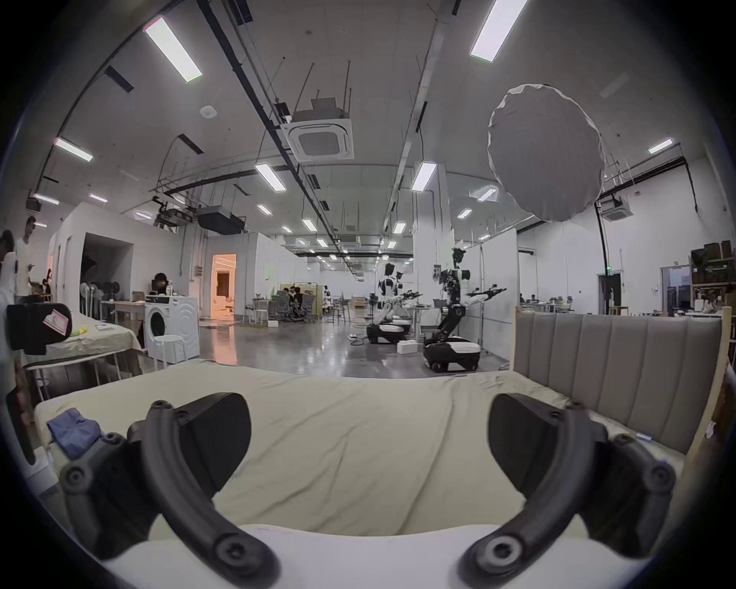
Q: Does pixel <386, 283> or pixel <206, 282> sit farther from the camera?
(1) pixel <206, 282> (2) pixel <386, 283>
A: 1
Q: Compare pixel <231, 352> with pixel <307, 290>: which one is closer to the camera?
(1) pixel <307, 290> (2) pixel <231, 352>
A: 2
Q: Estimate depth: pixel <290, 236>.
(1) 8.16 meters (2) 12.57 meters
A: 1
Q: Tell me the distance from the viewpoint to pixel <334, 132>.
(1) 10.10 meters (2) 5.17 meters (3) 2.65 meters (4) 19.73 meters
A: 3
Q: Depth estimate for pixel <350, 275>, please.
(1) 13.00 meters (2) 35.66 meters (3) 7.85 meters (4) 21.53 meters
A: 3
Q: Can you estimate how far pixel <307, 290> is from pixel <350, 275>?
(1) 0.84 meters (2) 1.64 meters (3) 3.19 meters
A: 2
